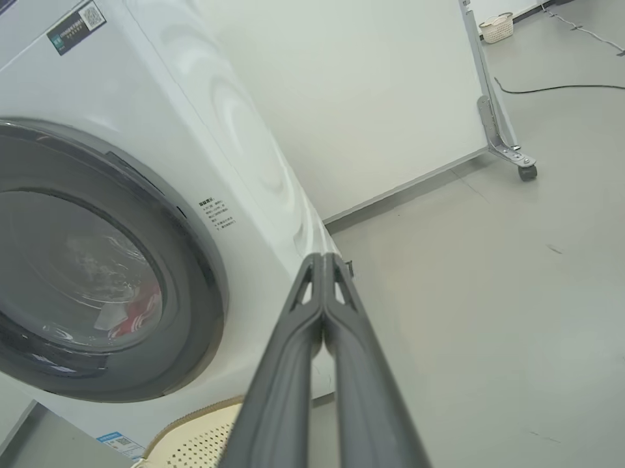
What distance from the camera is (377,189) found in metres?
1.102

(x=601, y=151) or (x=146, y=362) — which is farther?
(x=601, y=151)

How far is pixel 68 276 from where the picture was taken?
1.765ft

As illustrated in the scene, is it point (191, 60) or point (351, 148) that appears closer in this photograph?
point (191, 60)

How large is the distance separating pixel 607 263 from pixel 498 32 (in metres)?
2.529

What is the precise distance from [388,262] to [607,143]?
0.697 metres

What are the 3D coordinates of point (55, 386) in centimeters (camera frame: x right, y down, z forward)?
(-43.8, 25.9, 51.7)

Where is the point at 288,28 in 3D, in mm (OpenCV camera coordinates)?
(-64, -522, 855)

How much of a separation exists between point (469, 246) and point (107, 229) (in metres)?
0.792

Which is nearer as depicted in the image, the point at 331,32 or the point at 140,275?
the point at 140,275

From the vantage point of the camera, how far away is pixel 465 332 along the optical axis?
0.631 m

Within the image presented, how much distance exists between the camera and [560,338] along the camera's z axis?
53.5 centimetres

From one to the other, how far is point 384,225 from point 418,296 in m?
0.382

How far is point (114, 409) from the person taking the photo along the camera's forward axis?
0.601 metres

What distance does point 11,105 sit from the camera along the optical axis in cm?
35.0

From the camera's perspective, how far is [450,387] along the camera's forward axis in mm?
551

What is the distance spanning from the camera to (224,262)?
0.458 m

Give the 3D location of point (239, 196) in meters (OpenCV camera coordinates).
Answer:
(-0.095, -0.049, 0.422)

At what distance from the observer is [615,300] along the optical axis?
21.40 inches

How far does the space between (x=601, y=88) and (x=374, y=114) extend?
912 mm

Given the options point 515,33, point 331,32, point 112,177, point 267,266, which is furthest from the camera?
point 515,33

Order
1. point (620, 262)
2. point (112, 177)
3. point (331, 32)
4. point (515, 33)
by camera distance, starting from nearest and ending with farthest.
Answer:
1. point (112, 177)
2. point (620, 262)
3. point (331, 32)
4. point (515, 33)

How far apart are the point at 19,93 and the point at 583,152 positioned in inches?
48.75
